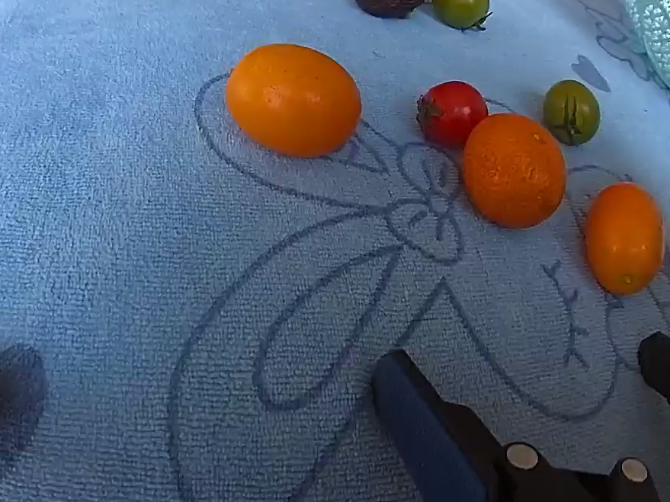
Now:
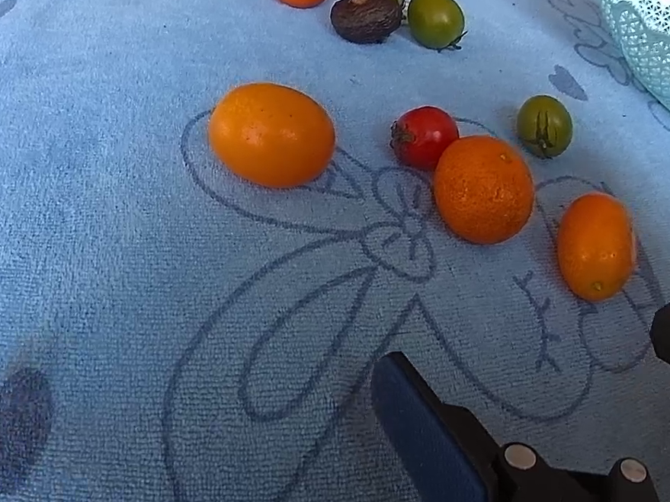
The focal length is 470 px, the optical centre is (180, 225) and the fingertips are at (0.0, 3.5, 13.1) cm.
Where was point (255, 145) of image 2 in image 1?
[276, 108]
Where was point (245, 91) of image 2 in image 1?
[268, 51]
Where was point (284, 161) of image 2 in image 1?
[307, 127]
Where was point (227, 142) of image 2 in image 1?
[245, 105]
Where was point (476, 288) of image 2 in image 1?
[504, 274]
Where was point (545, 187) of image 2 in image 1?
[572, 175]
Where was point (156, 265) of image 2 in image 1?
[165, 233]
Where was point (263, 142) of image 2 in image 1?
[285, 105]
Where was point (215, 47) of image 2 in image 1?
[232, 13]
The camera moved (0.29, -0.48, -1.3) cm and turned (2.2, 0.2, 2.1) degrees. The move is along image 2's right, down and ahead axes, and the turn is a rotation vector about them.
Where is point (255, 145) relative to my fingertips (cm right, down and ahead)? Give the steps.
Match in image 1: (276, 108)
Lens distortion: too large to triangulate
Depth by eye ≈ 15.1 cm
Right of the camera = (x - centre x) × depth / focal length = (255 - 180) × 15.1 / 470 = 2.4 cm
Down from the camera = (y - centre y) × depth / focal length = (145 - 225) × 15.1 / 470 = -2.6 cm
From the fingertips = (right, down, depth) - fingertips = (2.4, -2.6, 15.1) - (0.0, 3.5, 13.1) = (2.4, -6.1, 2.0) cm
Between the fingers? no
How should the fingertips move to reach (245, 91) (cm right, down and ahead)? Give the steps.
Match in image 1: (268, 51)
Lens distortion: too large to triangulate
Depth by eye ≈ 15.6 cm
Right of the camera ≈ 2.2 cm
Down from the camera ≈ -4.6 cm
From the fingertips = (right, down, depth) - fingertips = (2.2, -4.6, 15.6) - (0.0, 3.5, 13.1) = (2.2, -8.1, 2.5) cm
Between the fingers? no
